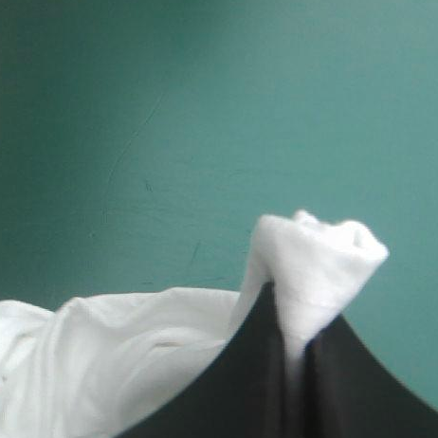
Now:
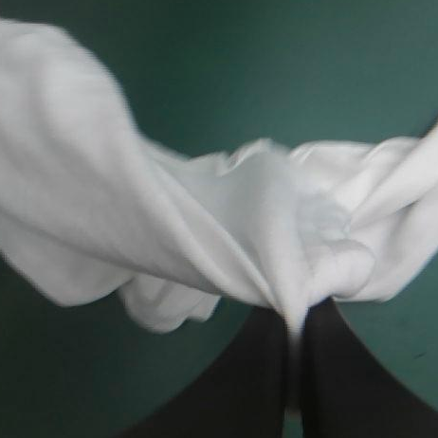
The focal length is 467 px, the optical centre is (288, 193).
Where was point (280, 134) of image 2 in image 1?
[36, 294]
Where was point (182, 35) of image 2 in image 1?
out of view
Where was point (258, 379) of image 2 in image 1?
on the gripper
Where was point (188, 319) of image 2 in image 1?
out of view
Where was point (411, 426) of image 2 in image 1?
on the gripper
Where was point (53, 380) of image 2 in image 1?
out of view
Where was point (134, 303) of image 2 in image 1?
out of view
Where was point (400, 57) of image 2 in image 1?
[163, 176]
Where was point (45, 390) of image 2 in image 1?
out of view
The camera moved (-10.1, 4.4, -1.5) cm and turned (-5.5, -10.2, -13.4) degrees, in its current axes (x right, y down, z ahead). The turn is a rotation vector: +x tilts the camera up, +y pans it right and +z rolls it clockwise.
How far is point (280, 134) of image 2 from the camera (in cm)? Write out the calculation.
In image 1: (36, 294)
Lens distortion: small
Corrected for the turn = (36, 294) rotated by (5.5, 10.2, 13.4) degrees = (126, 196)
Parallax in x = 126 - 280 = -154 px
Pixels from centre = 126 - 288 = -162 px
Depth = (focal length × move right - pixels from centre × move ahead) / parallax = (467 × (-10.1) - (-162) × (-1.5)) / (-154) = (-4716.7 - 243) / (-154) = -4959.7 / (-154) = 32.2 cm
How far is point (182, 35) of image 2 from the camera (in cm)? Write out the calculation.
In image 1: out of view, so can't triangulate
Depth by eye ≈ 33.3 cm
